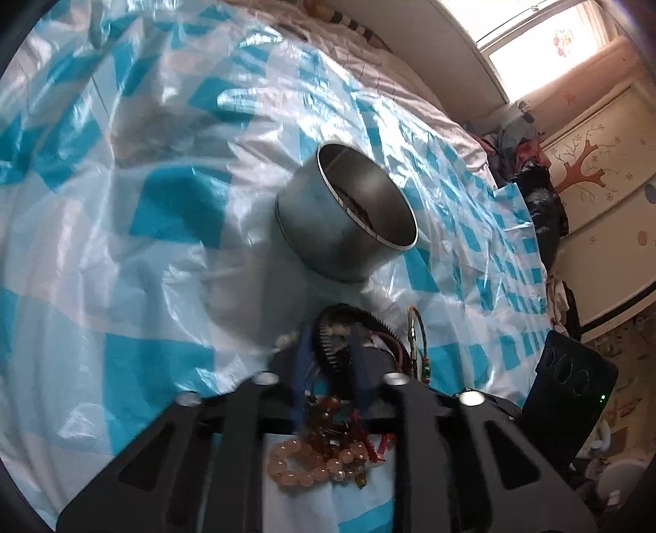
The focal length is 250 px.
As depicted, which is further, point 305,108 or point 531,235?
point 531,235

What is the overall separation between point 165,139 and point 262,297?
0.129 metres

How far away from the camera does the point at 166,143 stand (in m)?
0.132

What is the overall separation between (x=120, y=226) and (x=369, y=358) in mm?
141

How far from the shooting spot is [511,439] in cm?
4.4

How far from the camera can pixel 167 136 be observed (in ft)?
0.434

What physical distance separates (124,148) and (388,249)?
187mm

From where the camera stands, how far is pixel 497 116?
949 mm

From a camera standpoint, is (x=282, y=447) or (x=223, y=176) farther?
(x=223, y=176)

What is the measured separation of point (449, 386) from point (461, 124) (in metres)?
1.408

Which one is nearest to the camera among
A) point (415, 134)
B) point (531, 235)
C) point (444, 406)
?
point (444, 406)

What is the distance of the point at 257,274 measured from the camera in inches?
5.77

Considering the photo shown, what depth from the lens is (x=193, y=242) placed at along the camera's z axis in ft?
0.415

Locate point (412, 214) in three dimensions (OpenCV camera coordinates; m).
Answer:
(0.070, -0.043, 0.196)

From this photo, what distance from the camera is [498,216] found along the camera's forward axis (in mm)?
741

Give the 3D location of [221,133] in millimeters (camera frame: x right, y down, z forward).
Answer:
(-78, -99, 159)

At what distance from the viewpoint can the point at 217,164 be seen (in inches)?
5.88
